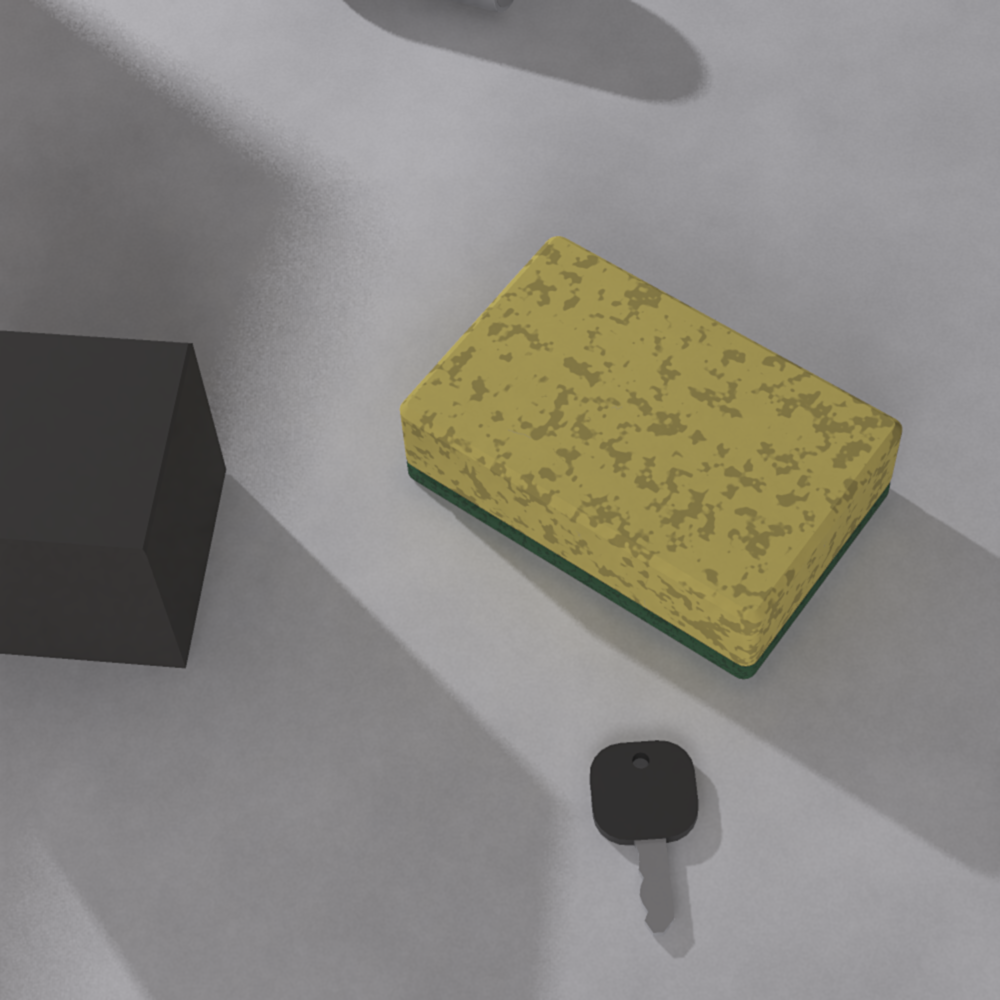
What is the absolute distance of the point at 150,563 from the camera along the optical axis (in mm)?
473

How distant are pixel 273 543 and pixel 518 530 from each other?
0.201 ft

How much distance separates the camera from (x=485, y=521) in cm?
53.1

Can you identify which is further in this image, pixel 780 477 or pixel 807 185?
pixel 807 185

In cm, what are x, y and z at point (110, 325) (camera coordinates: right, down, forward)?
(-10.3, -4.6, 57.0)

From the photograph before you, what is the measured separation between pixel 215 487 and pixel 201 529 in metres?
0.016

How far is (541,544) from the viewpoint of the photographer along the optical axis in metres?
0.523

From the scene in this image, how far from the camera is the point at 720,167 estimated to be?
591 millimetres

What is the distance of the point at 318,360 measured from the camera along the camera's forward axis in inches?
22.10

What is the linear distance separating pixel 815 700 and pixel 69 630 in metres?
0.176

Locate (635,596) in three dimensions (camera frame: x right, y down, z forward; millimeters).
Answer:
(32, 23, 509)

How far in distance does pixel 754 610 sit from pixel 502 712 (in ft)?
0.217

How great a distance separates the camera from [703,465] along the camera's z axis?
50.4 cm

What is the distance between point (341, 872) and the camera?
48.7 cm

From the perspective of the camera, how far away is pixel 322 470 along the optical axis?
21.40 inches

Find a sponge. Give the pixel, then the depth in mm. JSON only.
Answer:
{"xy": [650, 453], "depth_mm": 506}

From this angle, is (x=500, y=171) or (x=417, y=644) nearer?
(x=417, y=644)
